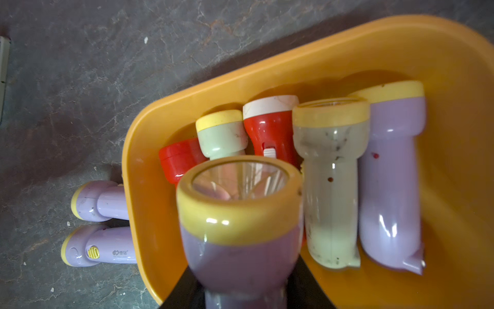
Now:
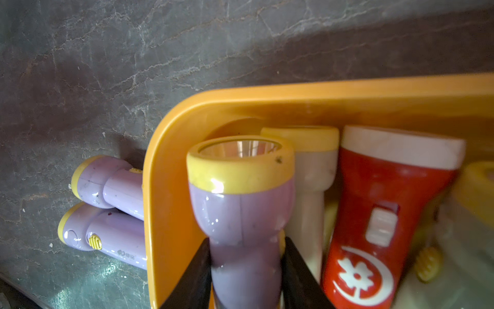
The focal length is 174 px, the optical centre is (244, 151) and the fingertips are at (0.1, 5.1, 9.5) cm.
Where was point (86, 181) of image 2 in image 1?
[82, 198]
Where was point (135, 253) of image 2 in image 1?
[127, 248]
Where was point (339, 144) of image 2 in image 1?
[242, 117]
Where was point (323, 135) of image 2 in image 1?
[225, 114]
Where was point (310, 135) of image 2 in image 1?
[217, 115]
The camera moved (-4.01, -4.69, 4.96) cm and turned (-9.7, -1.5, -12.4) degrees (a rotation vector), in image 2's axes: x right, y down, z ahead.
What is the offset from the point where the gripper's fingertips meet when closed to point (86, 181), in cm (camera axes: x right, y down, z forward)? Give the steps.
In image 1: (82, 198)
Lens distortion: small
Without the rotation = (82, 198) rotated by (9.7, 1.5, 12.4) degrees = (89, 133)
Shift in y = 133 - 181 = -48 px
Pixels from centre = 133 - 151 = -18 px
Depth = (focal length · move down - pixels from centre · move ahead) / shift = (174 · (-4.69) - (-18) · 4.96) / (-48) = (-816.06 - (-89.28)) / (-48) = -726.78 / (-48) = 15.1 cm
Right of the camera ≈ -13.8 cm
Down from the camera ≈ 2.4 cm
Offset = (right, down, depth) - fingertips = (-13.8, 2.4, 15.1) - (0.1, 5.1, 9.5) = (-13.9, -2.7, 5.6) cm
Between the fingers? no
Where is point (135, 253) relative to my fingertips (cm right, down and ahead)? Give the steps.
In image 1: (127, 248)
Lens distortion: small
Without the rotation = (127, 248) rotated by (9.7, 1.5, 12.4) degrees = (127, 187)
Shift in y = 187 - 253 = -66 px
Pixels from centre = 187 - 151 = 36 px
Depth = (focal length · move down - pixels from centre · move ahead) / shift = (174 · (-4.69) - 36 · 4.96) / (-66) = (-816.06 - 178.56) / (-66) = -994.62 / (-66) = 15.1 cm
Right of the camera ≈ -9.4 cm
Down from the camera ≈ 8.3 cm
Offset = (right, down, depth) - fingertips = (-9.4, 8.3, 15.1) - (0.1, 5.1, 9.5) = (-9.5, 3.2, 5.6) cm
Between the fingers? no
